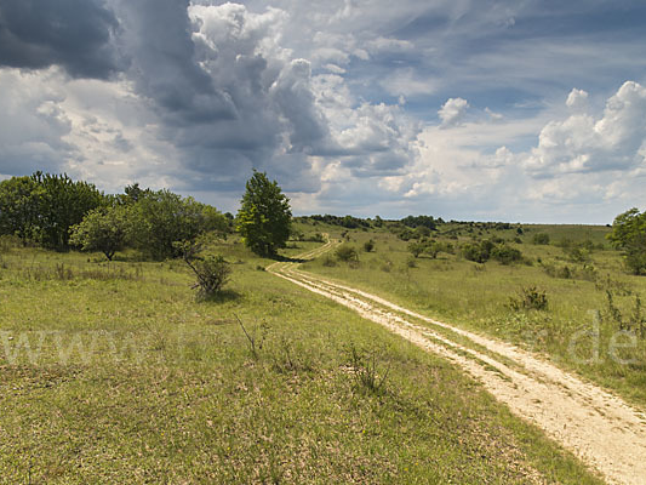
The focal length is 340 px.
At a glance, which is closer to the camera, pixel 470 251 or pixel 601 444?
pixel 601 444

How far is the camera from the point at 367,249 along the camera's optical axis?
74032mm

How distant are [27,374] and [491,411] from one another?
38.8 ft

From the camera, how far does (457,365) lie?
12.0m

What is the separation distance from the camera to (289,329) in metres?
14.5

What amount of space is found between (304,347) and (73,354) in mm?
7037

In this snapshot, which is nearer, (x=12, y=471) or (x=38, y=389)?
(x=12, y=471)

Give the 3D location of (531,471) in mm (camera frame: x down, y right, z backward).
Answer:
(4473, 4068, -6649)

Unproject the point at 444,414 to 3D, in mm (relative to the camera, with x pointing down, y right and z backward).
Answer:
(4205, 2956, -8278)

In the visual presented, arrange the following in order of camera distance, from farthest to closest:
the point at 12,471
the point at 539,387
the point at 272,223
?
the point at 272,223, the point at 539,387, the point at 12,471

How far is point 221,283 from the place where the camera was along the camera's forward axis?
20.5 metres

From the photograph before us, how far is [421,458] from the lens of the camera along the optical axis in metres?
6.49

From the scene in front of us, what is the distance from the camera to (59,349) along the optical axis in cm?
1011

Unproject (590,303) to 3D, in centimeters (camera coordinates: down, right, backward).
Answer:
(360, 1563, -1995)

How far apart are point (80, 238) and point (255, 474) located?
47975 mm

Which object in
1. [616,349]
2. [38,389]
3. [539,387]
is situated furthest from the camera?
[616,349]

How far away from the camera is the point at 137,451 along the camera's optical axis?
19.3 feet

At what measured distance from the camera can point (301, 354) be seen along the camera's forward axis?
1083 centimetres

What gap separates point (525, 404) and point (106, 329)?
47.0ft

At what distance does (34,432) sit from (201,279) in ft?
47.1

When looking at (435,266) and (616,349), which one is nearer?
(616,349)

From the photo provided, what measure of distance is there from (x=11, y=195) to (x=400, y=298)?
58321mm

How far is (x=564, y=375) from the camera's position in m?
11.6
